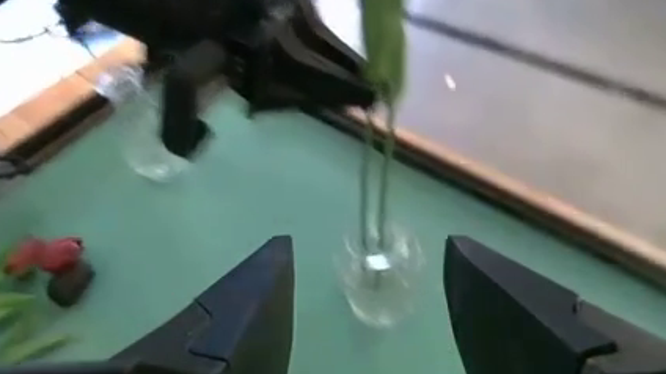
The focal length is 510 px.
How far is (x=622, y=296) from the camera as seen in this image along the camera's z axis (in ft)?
1.457

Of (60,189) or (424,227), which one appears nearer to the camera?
(424,227)

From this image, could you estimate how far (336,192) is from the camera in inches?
22.10

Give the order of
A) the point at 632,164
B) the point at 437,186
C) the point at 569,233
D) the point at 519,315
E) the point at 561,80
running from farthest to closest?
the point at 561,80 > the point at 632,164 > the point at 437,186 > the point at 569,233 > the point at 519,315

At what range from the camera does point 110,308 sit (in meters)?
0.500

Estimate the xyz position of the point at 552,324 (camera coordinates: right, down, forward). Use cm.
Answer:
(2.9, 1.8, 6.9)

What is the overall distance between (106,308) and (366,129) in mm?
338

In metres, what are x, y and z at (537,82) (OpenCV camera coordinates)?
(0.776, -0.396, 1.918)

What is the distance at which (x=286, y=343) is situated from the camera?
95 millimetres

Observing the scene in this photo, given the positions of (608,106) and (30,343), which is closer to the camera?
(30,343)

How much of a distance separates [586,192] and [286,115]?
1.250m

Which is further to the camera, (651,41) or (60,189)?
(651,41)

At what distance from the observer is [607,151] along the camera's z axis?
1664 mm

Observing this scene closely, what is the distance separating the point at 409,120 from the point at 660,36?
3.613 feet

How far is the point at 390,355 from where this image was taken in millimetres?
439

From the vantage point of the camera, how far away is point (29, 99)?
73.0 cm

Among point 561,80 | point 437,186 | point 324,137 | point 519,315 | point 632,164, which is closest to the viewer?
point 519,315

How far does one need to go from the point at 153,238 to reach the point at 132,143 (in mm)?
108

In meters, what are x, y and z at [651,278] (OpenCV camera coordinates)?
(0.276, 0.080, 0.443)

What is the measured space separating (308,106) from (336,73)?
0.091 ft

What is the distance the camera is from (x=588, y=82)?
1886 mm

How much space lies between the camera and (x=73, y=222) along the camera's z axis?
577 mm

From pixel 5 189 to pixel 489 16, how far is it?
2100mm
